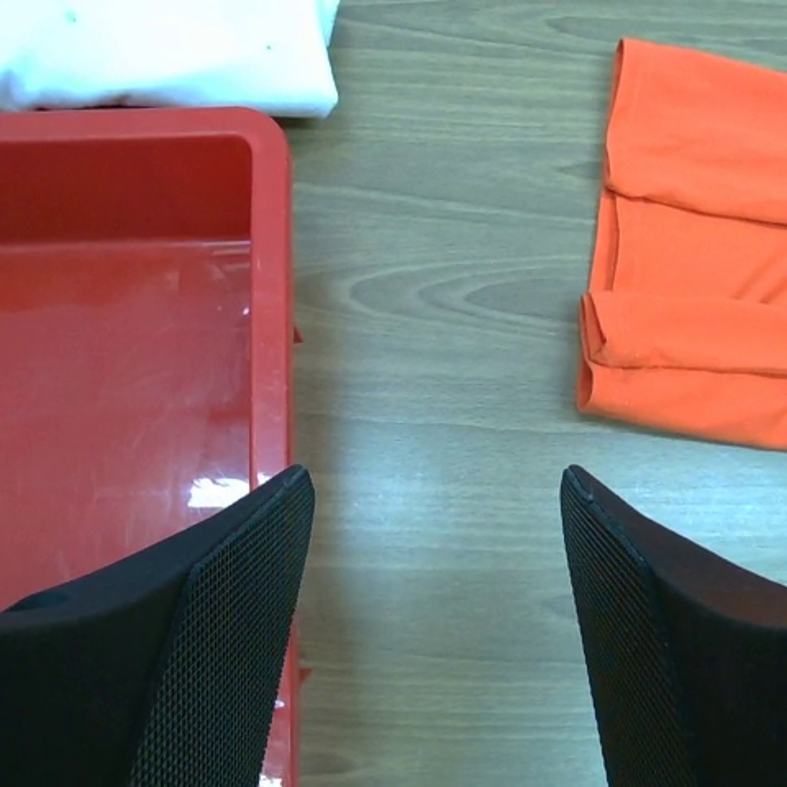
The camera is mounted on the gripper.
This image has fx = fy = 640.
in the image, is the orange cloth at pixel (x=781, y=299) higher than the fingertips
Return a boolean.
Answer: True
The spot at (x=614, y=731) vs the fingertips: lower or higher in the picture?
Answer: Lower
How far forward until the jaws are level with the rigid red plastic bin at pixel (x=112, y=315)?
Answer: 14.2cm
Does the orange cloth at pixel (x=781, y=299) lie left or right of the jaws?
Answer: Right
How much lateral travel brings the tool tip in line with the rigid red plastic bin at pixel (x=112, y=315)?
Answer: 15.7cm to the left
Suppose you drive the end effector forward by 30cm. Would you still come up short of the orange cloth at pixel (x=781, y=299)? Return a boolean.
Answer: False
